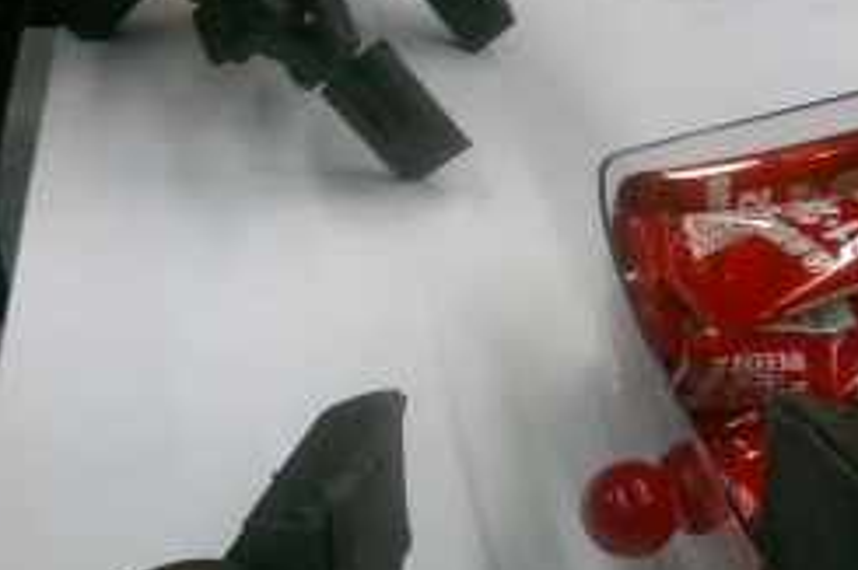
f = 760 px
The physical width of the little red knob at column 632, row 515 comes out to 1.7 centimeters.
The distance from the camera to the little red knob at column 632, row 515 is 13.9 centimeters.
